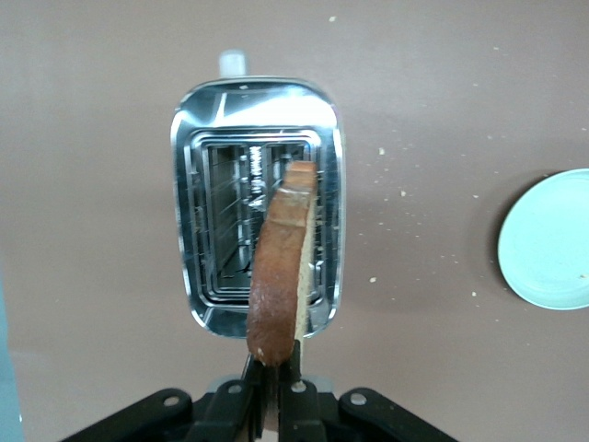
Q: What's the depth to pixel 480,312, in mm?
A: Pixel 480,312 sits about 530 mm away.
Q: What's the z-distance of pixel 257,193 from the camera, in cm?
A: It's 31.6 cm away.
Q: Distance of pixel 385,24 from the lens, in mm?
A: Pixel 385,24 sits about 442 mm away.
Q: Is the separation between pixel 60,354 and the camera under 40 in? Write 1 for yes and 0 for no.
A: 1
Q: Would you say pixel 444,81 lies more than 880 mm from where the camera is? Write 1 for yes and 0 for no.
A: 0
